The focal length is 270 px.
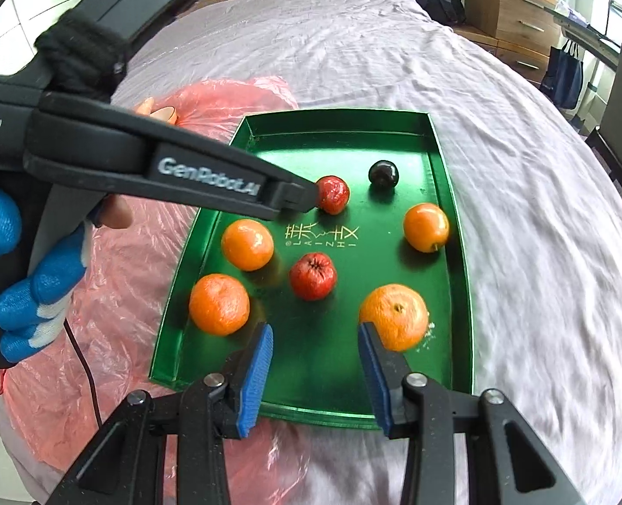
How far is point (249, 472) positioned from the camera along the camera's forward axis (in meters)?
0.129

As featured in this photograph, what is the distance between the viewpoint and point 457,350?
15.5 cm

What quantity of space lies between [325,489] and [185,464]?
14.0 centimetres

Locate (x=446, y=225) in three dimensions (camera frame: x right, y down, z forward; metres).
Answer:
(0.100, -0.021, 0.180)

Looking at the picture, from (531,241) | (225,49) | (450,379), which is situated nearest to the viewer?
(450,379)

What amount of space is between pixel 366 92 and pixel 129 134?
372 mm

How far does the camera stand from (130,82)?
684mm

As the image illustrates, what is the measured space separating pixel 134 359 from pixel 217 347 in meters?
0.091

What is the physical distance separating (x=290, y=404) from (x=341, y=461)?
54 millimetres

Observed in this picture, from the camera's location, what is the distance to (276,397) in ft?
0.545

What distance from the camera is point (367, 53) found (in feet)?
1.398

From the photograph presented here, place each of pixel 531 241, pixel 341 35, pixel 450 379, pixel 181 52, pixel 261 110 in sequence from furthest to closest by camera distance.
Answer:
1. pixel 181 52
2. pixel 341 35
3. pixel 261 110
4. pixel 531 241
5. pixel 450 379

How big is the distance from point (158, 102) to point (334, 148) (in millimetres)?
448

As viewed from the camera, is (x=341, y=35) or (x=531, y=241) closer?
(x=531, y=241)

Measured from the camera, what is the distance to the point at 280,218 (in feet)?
0.793

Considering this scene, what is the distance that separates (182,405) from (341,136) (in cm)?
29.8

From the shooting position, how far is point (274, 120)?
292 millimetres

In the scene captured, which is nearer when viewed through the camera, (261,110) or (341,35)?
(261,110)

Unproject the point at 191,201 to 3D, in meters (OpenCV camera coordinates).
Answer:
(-0.032, -0.014, 0.065)

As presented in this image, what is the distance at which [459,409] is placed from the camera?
2.50 inches

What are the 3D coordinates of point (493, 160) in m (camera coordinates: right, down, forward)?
(0.200, -0.103, 0.234)

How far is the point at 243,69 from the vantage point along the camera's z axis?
461 mm

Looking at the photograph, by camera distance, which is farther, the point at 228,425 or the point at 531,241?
the point at 531,241
